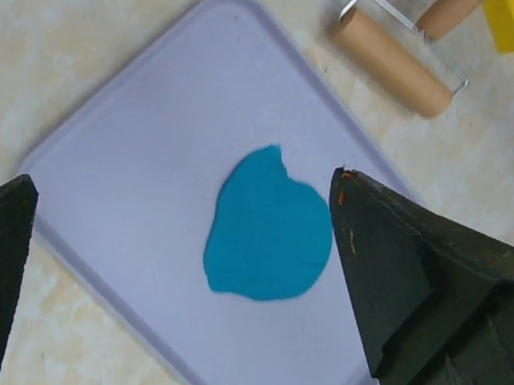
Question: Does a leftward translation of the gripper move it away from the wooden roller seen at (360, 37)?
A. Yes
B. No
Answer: A.

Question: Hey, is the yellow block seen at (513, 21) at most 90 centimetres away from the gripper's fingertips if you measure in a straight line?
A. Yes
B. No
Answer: A.

